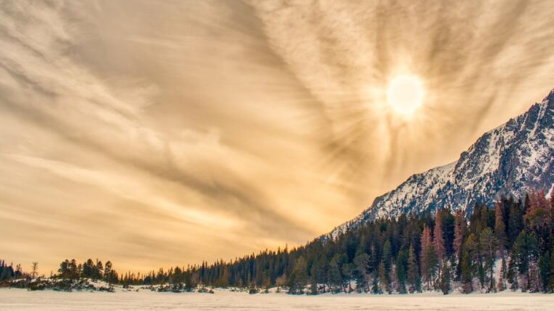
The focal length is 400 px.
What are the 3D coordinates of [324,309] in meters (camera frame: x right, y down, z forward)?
(6.44, 21.27, 54.71)

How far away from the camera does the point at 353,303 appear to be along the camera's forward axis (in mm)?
75759

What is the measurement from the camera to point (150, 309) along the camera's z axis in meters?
58.3

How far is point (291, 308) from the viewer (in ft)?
200

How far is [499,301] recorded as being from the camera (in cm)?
6174

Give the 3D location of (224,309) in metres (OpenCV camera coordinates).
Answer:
(-7.88, 23.12, 59.82)

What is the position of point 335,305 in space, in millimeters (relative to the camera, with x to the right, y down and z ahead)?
(9970, 25632, 67826)

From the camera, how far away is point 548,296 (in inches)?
2879

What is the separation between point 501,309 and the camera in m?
43.5

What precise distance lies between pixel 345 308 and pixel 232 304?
31225 millimetres

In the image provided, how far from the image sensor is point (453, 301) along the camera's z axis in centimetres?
6918

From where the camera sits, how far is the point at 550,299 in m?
60.6

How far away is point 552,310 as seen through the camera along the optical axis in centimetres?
3905

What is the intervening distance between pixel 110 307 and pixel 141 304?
15453 mm
